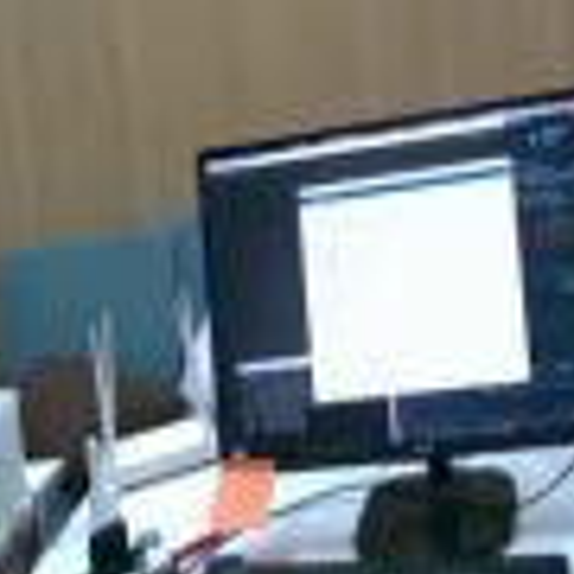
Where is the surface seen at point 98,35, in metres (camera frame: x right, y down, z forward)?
(-0.621, -0.638, 2.971)

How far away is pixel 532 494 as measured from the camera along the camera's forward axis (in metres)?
1.148

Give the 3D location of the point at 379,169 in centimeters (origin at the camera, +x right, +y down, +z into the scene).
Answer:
(11.7, -11.3, 109.8)

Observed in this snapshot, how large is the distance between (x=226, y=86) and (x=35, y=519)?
1616mm

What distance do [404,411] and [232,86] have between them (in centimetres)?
191.7

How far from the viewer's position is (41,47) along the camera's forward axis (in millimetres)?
3017

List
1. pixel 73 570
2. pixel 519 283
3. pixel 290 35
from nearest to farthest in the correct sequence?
pixel 519 283, pixel 73 570, pixel 290 35

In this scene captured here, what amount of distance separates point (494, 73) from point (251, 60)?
0.790 m

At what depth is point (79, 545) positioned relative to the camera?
4.299ft

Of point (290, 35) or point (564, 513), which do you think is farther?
point (290, 35)

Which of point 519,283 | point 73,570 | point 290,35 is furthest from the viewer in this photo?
point 290,35

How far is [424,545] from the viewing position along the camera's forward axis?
1.087m

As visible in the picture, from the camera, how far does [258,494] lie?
3.775ft

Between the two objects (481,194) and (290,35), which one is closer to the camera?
(481,194)

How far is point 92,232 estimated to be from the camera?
3.091 metres

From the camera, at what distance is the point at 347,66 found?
109.66 inches

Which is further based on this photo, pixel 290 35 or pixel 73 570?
pixel 290 35

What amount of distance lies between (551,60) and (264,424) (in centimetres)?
180.8

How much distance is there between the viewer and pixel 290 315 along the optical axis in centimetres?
114.8

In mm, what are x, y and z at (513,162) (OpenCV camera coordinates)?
(277, -114, 1045)

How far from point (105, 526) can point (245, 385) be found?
0.235 meters

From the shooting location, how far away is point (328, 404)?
44.85 inches

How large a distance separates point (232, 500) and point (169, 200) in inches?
76.17
